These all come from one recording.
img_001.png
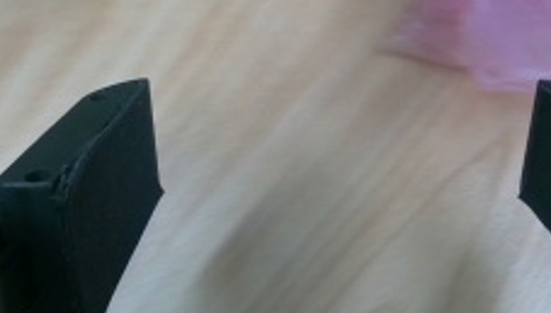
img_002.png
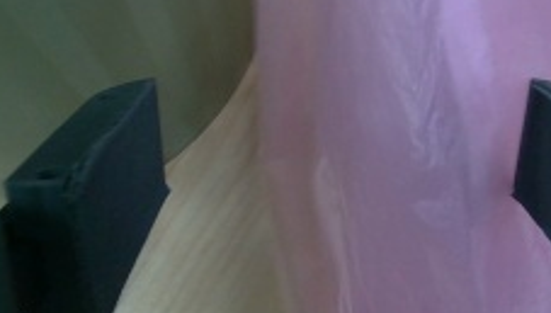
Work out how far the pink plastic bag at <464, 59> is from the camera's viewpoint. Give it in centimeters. 15.8
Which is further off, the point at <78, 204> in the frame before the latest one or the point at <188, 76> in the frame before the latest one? point at <188, 76> in the frame before the latest one
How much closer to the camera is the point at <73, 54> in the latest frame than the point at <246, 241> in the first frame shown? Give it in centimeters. 2.2
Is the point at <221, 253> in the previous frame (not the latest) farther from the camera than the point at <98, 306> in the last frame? Yep.
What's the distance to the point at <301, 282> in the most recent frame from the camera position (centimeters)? 14.0
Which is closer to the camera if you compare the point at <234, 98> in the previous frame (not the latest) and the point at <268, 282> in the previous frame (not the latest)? point at <268, 282> in the previous frame (not the latest)
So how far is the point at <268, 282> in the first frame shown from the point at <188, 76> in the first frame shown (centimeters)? 6.0
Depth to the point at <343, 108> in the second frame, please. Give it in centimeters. 15.1
